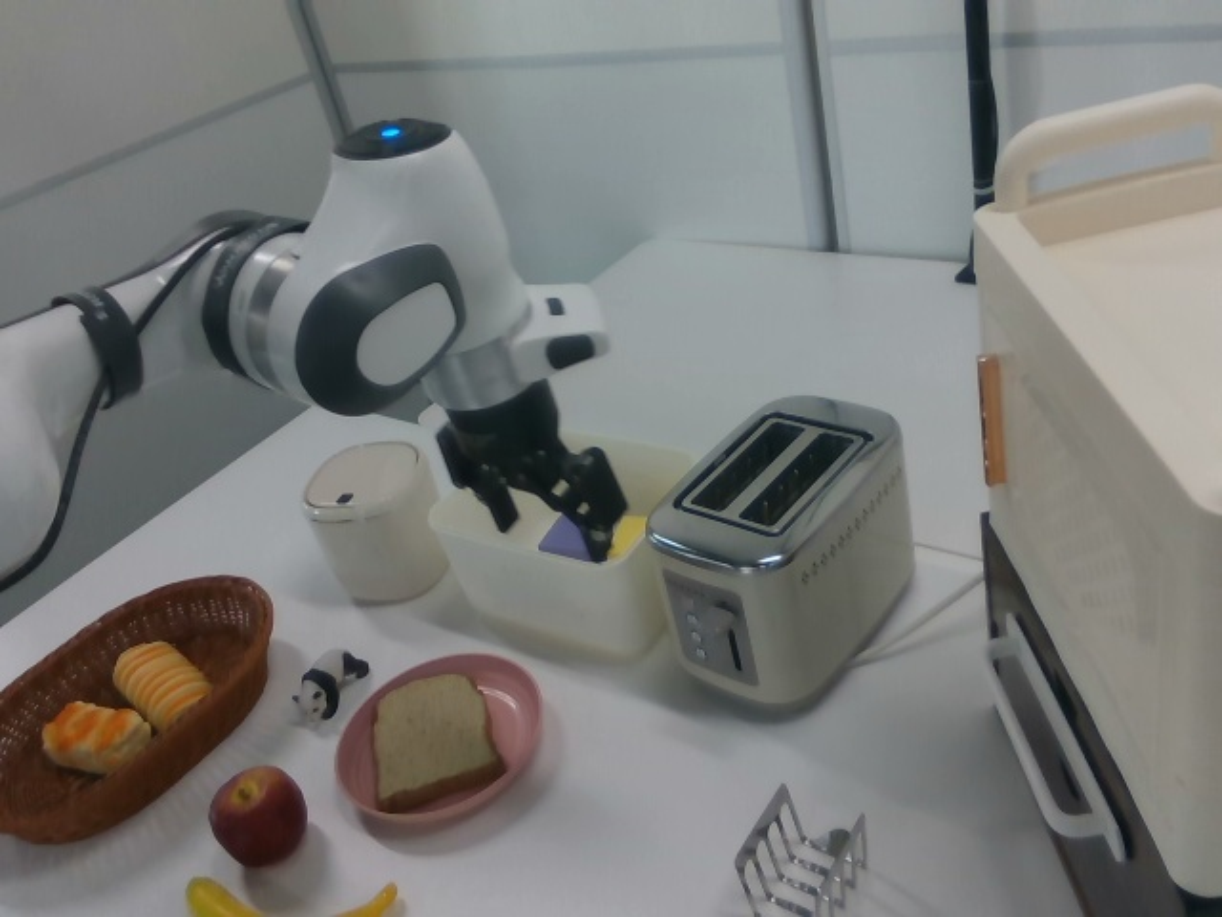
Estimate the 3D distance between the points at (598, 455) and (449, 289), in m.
0.184
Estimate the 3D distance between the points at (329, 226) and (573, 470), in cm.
24.0
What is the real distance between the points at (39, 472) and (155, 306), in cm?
17.7
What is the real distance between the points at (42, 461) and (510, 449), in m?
0.323
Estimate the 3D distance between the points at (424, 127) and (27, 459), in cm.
29.3
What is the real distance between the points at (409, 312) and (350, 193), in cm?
7.5
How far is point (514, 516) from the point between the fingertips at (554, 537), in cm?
4.4
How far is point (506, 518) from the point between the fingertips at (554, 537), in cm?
4.4
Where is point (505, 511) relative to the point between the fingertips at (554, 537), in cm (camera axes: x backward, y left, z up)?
-1.3, 4.0, 2.0
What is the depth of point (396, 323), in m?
0.648
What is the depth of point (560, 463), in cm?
81.2
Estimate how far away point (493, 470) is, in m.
0.840
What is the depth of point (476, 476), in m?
0.896
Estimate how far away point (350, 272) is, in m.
0.638
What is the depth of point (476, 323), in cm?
71.9
